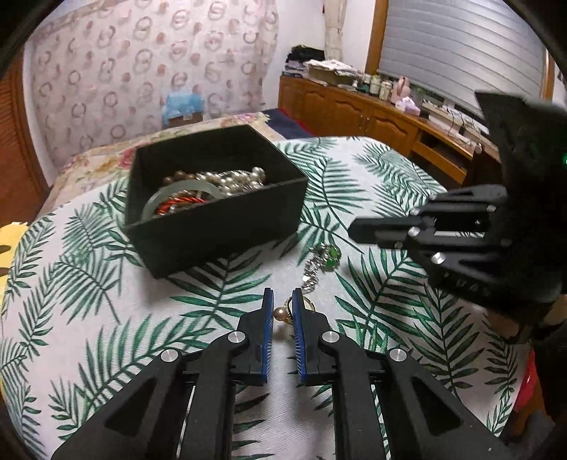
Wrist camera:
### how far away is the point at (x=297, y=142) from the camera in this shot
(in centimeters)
The z-distance from the camera to the point at (x=297, y=142) is 31.7 cm.

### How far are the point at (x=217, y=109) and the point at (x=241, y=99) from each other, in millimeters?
Going straight from the point at (x=217, y=109) to the point at (x=241, y=99) covers 248 mm.

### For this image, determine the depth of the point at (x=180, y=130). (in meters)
From the lens, the point at (x=180, y=130) is about 1.033 m away.

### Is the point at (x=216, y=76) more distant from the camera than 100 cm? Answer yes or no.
yes

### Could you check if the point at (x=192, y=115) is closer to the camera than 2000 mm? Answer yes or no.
yes

